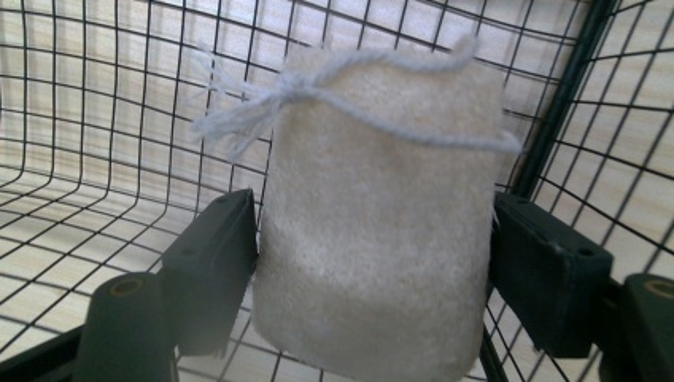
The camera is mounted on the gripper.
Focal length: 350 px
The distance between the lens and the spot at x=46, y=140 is 14.8cm.
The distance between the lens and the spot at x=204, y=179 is 14.3cm.
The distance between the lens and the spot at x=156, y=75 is 13.3cm.
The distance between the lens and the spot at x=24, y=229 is 16.3cm.
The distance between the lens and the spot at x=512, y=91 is 11.8cm.
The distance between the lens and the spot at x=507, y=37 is 11.4cm.
